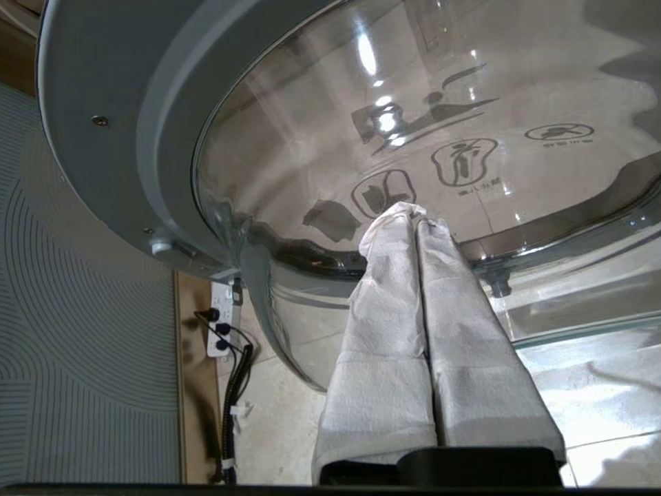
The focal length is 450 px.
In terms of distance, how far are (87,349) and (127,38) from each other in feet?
3.718

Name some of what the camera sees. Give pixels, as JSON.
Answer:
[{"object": "swung-open door", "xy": [482, 138]}]

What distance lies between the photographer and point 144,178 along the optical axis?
0.286 meters

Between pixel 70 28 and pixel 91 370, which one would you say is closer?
pixel 70 28

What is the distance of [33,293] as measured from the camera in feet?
3.644

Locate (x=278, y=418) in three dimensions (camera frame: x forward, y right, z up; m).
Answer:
(1.096, -0.126, -0.416)

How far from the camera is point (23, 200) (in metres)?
1.184

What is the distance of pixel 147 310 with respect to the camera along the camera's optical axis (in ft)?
4.254

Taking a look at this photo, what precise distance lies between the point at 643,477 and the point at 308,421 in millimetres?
660

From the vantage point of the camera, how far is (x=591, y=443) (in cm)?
69.3

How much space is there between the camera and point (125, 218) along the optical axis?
0.338 m

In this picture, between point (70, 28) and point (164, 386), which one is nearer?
point (70, 28)

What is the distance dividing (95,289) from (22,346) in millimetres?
214

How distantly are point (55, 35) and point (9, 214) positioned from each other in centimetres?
117.0

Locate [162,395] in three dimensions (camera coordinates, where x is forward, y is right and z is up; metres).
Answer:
(1.229, -0.448, -0.395)

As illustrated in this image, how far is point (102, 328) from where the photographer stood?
3.902ft

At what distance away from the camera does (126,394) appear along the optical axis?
3.810 feet

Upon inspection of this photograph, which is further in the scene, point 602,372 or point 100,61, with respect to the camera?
point 602,372
